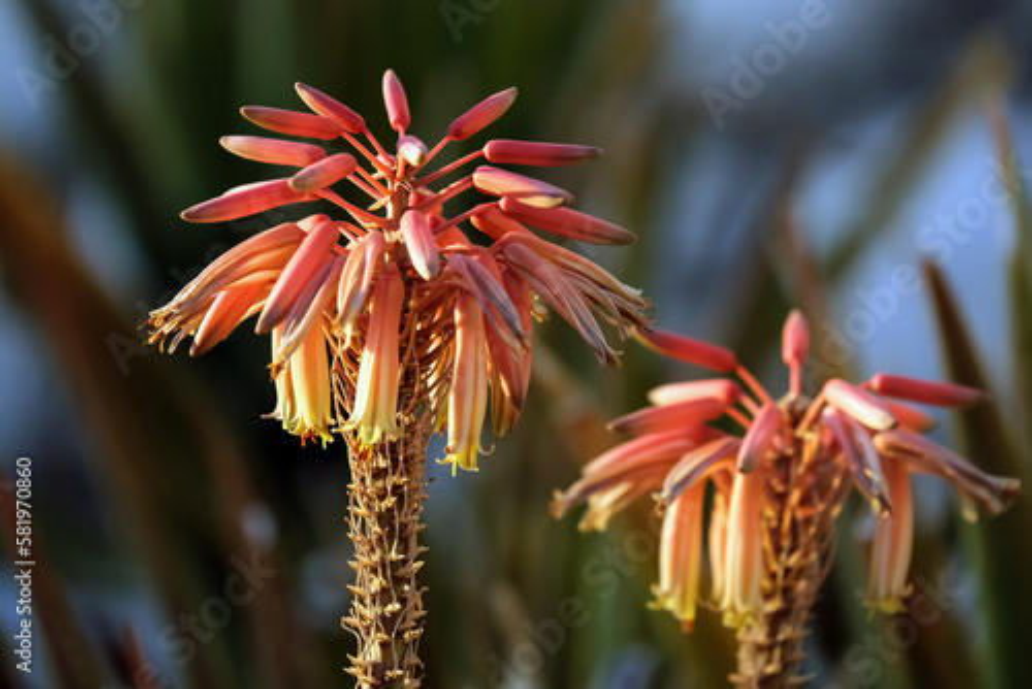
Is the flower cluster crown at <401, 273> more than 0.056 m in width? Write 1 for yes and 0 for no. 1
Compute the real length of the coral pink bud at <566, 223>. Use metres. 0.025 m
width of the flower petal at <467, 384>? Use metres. 0.006 m
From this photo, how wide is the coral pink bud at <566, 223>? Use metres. 0.005 m
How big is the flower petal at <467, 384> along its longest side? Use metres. 0.029 m
